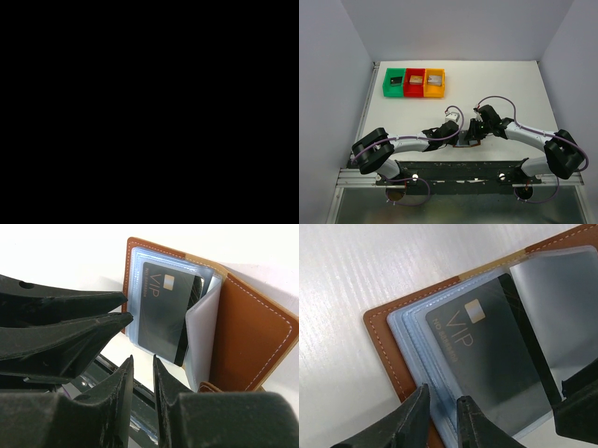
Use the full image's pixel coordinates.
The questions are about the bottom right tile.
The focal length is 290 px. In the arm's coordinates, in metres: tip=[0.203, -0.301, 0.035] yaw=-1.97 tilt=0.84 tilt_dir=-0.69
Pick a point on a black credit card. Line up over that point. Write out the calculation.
Black credit card: pixel (492, 355)
Spot straight below the gripper: (438, 400)
Error right in the picture ≈ 0.030 m
Error up in the picture ≈ 0.024 m
Picture right, in the arm's axes = (cos(yaw), sin(yaw)) = (cos(-1.97), sin(-1.97)) = (-0.389, -0.921)
Picture up, in the arm's axes = (-sin(yaw), cos(yaw)) = (0.921, -0.389)
Move = error right · picture right + error up · picture up = 0.030 · (-0.389, -0.921) + 0.024 · (0.921, -0.389) = (0.010, -0.037) m
Goal = tip + move = (0.203, -0.301) + (0.010, -0.037) = (0.213, -0.338) m
Length of the move = √(0.010² + (-0.037)²) = 0.038 m
Lined up before moving (within 0.02 m)? 0.038 ≥ 0.02, so no
